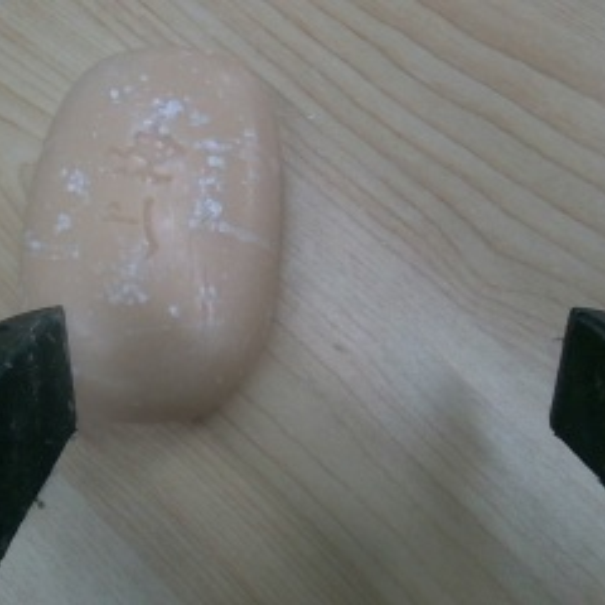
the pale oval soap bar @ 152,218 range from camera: 4.4 inches
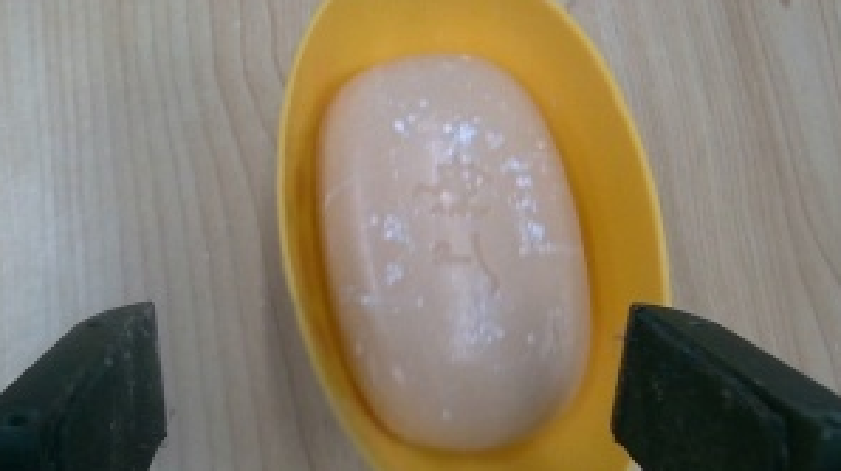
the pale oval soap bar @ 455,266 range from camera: 5.1 inches
